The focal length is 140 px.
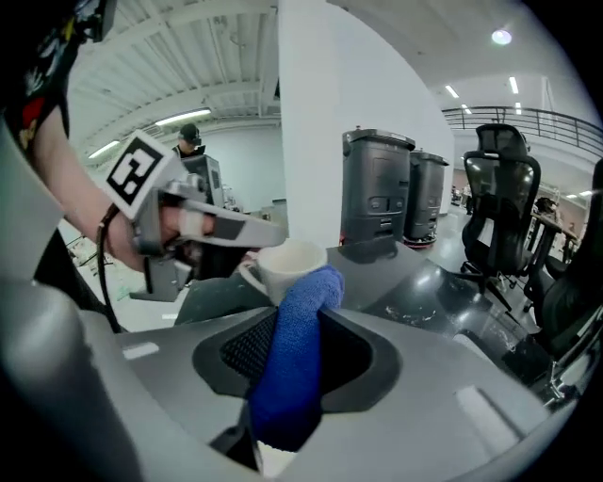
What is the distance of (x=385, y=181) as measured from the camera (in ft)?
2.753

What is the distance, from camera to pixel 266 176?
3.724 metres

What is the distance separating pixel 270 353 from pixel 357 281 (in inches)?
7.58

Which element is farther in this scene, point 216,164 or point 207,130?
point 207,130

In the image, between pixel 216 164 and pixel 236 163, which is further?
pixel 236 163

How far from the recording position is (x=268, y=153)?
348.2cm

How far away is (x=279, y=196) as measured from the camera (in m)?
4.069

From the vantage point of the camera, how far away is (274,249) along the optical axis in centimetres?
16.8

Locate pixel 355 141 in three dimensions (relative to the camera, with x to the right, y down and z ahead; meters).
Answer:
(0.347, -0.619, 0.772)

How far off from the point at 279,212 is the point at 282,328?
3.278m

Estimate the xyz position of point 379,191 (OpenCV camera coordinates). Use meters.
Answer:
(0.523, -0.316, 0.859)

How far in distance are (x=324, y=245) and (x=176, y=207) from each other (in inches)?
27.35

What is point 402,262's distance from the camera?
271mm

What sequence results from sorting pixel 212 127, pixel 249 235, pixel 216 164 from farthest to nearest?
1. pixel 212 127
2. pixel 216 164
3. pixel 249 235

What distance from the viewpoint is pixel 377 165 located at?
0.791 metres

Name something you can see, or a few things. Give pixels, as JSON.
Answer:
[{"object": "rolled blue cloth", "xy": [290, 377]}]

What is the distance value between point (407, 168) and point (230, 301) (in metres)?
1.255

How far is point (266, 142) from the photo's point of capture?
3.336m
